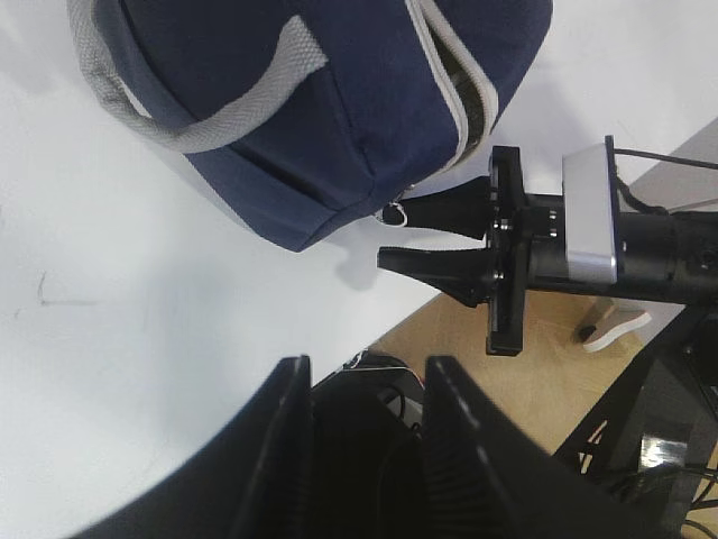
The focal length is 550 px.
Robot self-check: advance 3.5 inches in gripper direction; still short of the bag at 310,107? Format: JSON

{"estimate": true}

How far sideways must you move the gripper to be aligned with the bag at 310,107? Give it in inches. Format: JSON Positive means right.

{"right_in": -1.0}

